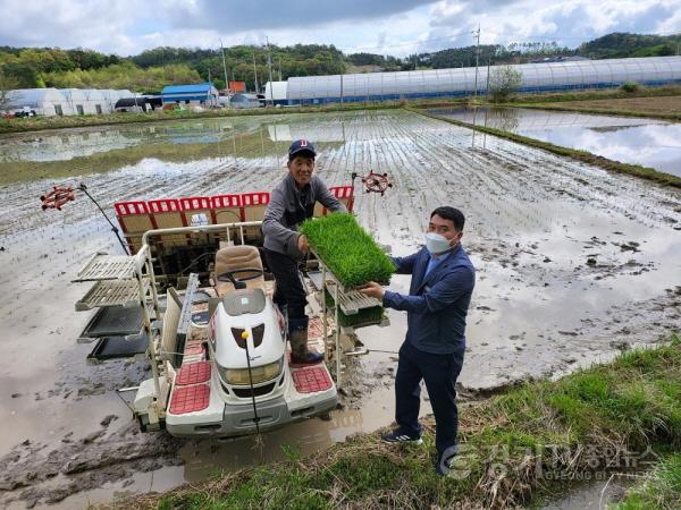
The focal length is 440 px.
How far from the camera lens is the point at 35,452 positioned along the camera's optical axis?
12.2 ft

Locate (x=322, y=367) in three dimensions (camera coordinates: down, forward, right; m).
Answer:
(0.98, 3.85, -0.15)

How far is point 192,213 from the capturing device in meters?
6.80

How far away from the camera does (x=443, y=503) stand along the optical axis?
9.35 ft

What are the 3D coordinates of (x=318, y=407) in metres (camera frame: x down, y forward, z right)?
(1.17, 3.41, -0.17)

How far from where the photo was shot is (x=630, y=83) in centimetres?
4544

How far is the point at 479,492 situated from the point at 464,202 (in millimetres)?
8950

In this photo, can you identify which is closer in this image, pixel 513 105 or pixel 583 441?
pixel 583 441

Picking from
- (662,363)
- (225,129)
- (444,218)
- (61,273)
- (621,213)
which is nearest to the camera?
(444,218)

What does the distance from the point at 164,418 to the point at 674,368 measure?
4.43 metres

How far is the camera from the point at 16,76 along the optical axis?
210ft

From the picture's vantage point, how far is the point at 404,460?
10.3ft

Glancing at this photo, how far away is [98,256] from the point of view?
375cm

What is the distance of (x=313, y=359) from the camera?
156 inches

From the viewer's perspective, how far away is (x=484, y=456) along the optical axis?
10.3ft

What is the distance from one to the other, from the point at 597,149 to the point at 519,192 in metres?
8.59

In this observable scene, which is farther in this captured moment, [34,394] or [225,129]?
[225,129]

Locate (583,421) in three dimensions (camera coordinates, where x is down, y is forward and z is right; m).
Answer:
(1.26, 3.37, 1.85)

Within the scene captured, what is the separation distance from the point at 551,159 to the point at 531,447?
15.6 m

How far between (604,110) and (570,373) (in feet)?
110

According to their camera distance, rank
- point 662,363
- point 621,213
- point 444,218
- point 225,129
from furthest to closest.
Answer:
1. point 225,129
2. point 621,213
3. point 662,363
4. point 444,218

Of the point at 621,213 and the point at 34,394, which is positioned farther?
the point at 621,213

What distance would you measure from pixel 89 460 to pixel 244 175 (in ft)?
41.1
